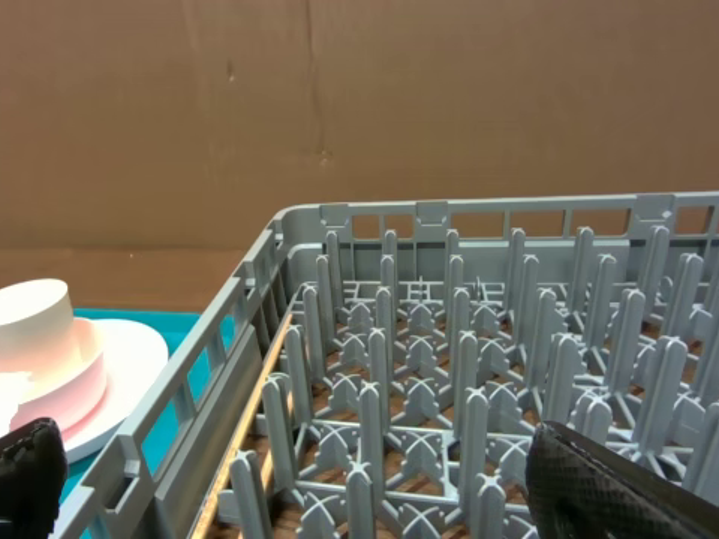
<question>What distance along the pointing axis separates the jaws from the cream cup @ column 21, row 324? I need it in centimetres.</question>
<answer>~22.9 cm</answer>
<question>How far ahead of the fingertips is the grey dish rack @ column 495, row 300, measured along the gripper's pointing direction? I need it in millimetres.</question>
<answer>~342 mm</answer>
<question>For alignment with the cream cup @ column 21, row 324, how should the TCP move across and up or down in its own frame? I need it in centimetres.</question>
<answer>left: 19.9 cm and down: 11.2 cm</answer>
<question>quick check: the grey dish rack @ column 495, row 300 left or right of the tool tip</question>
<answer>right</answer>
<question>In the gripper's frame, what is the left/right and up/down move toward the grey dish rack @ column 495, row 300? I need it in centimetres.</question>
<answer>right: 19.1 cm and down: 15.2 cm</answer>
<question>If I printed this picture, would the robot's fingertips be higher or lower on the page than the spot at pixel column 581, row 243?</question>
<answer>lower</answer>
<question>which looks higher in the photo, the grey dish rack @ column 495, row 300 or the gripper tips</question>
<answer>the grey dish rack @ column 495, row 300</answer>
